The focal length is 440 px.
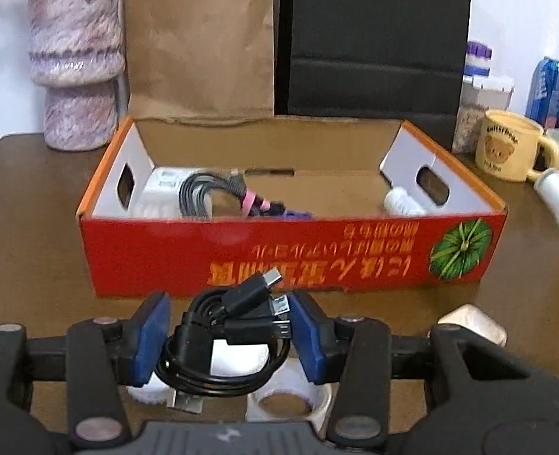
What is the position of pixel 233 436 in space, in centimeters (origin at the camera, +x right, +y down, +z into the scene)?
(-0.6, 3.2, 6.1)

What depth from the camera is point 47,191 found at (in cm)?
45.2

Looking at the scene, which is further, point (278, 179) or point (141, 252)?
point (278, 179)

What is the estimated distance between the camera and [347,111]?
0.578 meters

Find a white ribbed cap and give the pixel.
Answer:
[146, 393]

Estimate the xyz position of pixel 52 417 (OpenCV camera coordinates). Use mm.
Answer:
(-127, 114, 216)

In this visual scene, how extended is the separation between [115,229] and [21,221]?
0.610 ft

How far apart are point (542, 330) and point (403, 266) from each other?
137 millimetres

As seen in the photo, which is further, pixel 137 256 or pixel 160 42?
pixel 160 42

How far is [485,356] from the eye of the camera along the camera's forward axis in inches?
3.58

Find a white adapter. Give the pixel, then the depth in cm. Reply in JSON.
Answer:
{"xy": [164, 184], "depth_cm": 38.2}

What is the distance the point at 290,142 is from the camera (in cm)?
51.2

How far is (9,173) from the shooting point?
481 mm

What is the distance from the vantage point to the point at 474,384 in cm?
7.5

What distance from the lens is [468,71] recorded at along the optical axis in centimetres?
58.4

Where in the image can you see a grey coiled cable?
[206, 193]

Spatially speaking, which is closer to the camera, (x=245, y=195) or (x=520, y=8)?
(x=245, y=195)

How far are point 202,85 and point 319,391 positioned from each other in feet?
1.496

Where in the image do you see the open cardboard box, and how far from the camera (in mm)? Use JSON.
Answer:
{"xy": [291, 252], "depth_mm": 312}

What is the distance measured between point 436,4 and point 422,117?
16.2 centimetres

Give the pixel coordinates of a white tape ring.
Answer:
(288, 403)

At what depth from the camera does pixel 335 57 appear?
541mm

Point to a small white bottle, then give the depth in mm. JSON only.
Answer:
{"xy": [404, 203], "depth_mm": 428}
